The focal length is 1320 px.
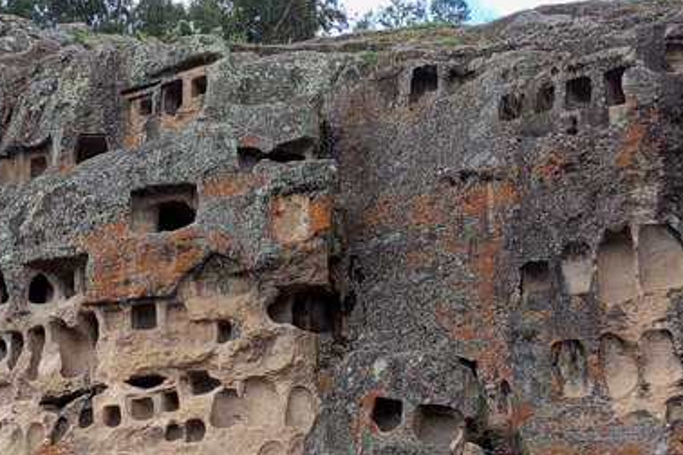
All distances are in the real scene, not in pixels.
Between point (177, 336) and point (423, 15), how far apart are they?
2724 cm

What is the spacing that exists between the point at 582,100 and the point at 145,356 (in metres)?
8.85

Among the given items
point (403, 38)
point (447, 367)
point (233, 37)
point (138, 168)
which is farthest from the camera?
point (233, 37)

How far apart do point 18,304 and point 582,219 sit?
34.2 feet

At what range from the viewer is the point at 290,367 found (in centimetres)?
2235

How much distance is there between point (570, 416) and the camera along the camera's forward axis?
20.7 meters

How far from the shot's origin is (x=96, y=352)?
23610 mm

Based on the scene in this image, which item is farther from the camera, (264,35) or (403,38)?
(264,35)

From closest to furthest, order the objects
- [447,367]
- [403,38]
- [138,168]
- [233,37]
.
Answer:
1. [447,367]
2. [138,168]
3. [403,38]
4. [233,37]

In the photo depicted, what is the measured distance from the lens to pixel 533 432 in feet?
68.0

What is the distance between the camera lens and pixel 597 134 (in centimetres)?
2206

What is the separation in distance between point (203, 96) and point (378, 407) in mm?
8649

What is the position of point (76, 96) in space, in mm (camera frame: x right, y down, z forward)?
(-5364, -2653, 26820)

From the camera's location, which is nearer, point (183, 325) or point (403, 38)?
point (183, 325)

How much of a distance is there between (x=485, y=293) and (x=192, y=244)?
5.10 metres

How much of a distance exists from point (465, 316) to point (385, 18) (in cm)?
2625

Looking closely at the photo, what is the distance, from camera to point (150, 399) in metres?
23.1

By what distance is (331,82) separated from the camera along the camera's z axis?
2597 cm

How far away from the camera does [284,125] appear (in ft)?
79.5

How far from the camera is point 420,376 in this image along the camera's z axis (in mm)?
19658

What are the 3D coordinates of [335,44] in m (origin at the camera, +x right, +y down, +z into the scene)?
(-0.14, -4.05, 29.26)

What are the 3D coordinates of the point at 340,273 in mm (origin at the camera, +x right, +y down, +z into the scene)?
(-16, 840, 24004)

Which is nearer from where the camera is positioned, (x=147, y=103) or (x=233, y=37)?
(x=147, y=103)
